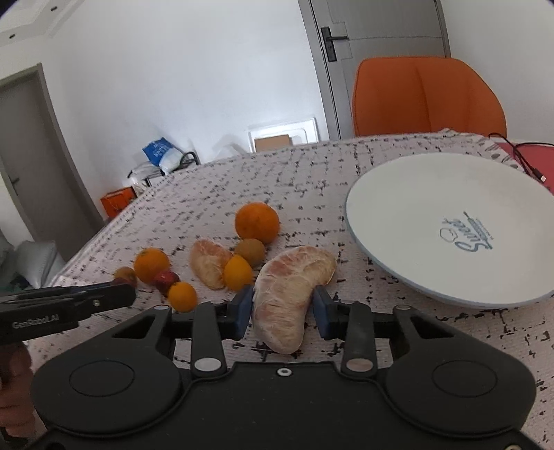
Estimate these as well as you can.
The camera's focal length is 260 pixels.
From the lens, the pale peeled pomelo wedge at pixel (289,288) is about 14 centimeters away.
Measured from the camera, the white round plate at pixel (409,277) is 13 centimeters away.
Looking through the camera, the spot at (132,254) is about 29 centimeters away.
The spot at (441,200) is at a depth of 23 centimeters.
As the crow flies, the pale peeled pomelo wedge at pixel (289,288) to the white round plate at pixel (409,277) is 7 centimeters.
